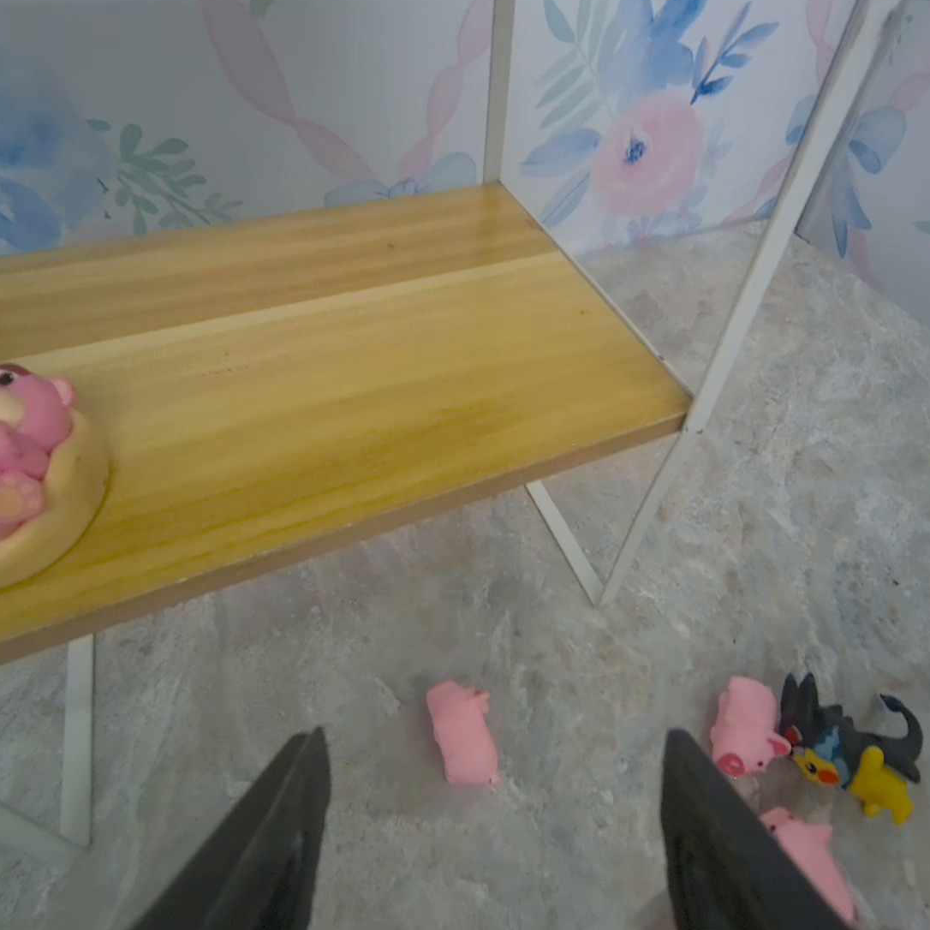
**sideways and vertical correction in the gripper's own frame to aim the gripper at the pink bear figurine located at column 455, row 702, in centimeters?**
You'd move 1.8 cm left and 15.3 cm down.

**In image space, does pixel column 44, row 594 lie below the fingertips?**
No.

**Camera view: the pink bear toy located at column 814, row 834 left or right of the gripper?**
That's right.

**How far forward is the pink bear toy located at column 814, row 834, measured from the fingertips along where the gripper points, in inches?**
3.6 in ahead.

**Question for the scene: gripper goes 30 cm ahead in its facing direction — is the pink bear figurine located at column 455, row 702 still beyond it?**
no

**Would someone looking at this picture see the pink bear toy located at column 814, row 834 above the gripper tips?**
No.

